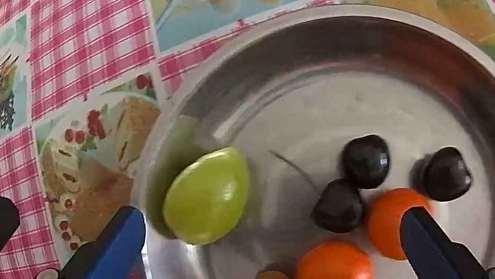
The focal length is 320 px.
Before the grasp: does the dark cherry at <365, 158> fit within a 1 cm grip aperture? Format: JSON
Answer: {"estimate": false}
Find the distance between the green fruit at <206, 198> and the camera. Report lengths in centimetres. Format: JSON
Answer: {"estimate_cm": 14.7}
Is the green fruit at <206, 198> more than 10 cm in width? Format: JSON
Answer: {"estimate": false}
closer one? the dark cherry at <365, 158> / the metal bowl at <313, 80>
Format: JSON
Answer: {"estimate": "dark cherry"}
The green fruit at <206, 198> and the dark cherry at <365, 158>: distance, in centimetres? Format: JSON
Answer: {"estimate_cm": 8.0}
